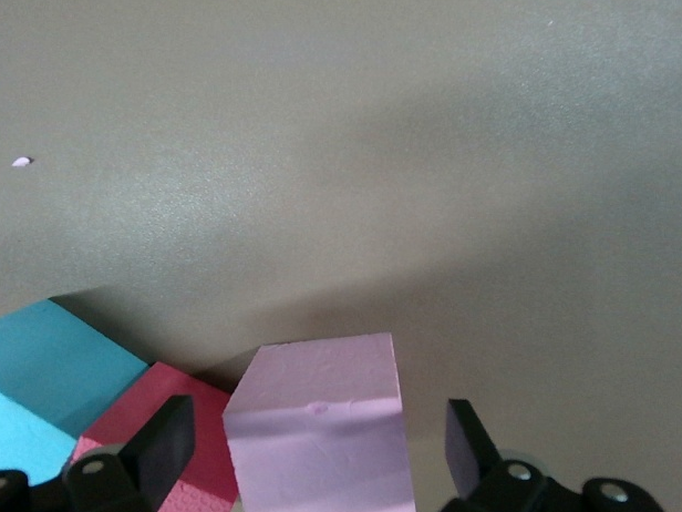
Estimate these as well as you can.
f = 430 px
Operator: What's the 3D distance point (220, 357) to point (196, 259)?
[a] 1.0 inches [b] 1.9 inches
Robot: [b]
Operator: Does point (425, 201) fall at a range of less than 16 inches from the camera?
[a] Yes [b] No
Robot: [a]
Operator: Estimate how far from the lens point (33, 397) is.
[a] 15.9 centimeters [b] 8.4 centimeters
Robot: [a]
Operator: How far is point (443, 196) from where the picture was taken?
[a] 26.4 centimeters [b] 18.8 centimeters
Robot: [b]
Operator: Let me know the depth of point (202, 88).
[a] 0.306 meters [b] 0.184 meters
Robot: [b]
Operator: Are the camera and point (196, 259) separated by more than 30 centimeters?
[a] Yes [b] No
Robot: [b]
